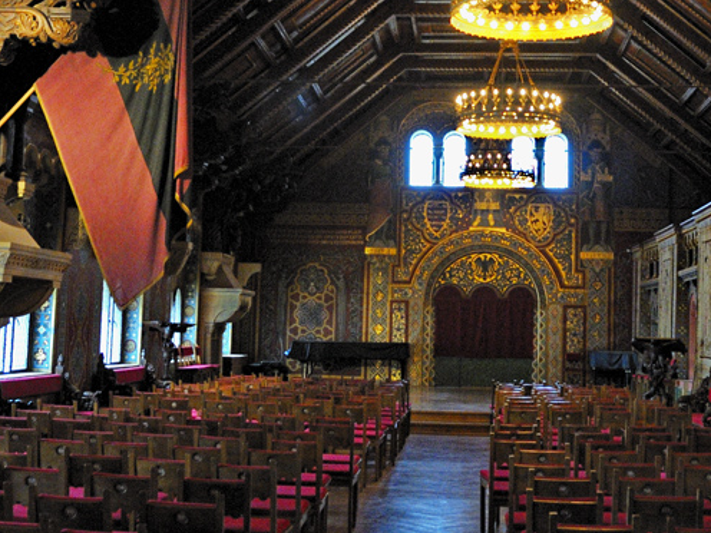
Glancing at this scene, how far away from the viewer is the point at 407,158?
84.8 ft

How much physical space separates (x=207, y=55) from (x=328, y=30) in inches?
122

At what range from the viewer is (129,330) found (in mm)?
17888

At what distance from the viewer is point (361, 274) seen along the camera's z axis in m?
25.8

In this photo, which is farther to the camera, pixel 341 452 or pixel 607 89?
pixel 607 89

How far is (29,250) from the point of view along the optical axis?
995cm

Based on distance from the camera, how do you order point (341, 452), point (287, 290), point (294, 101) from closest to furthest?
point (341, 452)
point (294, 101)
point (287, 290)

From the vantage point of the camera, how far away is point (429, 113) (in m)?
25.7

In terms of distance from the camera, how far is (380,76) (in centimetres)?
2393

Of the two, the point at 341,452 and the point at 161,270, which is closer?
the point at 161,270

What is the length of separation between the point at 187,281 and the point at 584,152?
10714 mm

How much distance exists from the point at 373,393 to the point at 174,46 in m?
7.91

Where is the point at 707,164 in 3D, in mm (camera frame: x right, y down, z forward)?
(7753, -2259, 22045)

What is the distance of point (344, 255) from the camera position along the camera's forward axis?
1018 inches

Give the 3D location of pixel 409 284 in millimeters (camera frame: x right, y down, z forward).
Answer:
(1362, 449, 25659)

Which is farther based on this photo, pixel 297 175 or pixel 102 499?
pixel 297 175

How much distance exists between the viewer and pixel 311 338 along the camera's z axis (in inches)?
1014

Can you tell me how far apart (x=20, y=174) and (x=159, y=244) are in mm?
3864

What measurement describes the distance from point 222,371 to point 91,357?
801 centimetres

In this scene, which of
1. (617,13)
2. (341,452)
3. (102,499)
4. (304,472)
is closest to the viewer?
(102,499)

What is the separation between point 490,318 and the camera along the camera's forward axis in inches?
1081

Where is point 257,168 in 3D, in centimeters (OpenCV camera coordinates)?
(-210, -212, 2217)

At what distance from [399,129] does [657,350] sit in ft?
31.8
